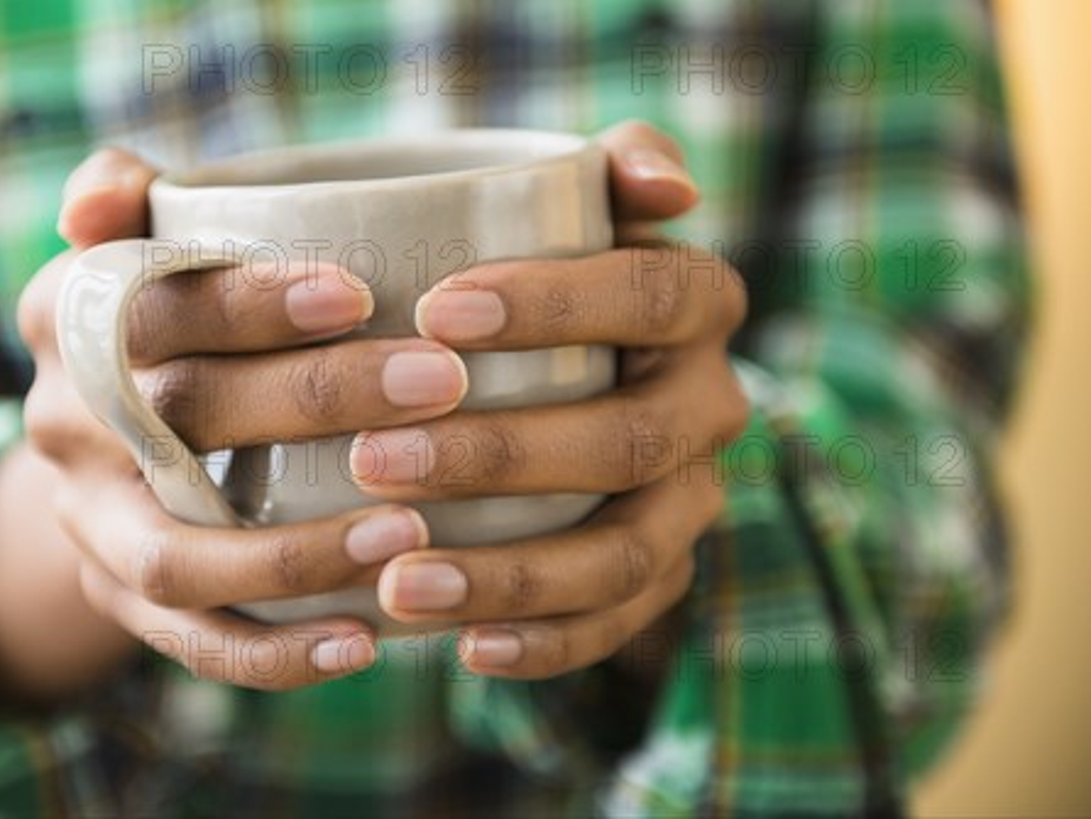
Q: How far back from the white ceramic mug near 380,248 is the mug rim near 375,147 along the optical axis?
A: Around 6.3 cm, I think.
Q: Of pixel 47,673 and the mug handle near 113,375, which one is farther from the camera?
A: Pixel 47,673 is further away.
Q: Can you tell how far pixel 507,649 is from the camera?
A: It's roughly 43.7 cm from the lens.
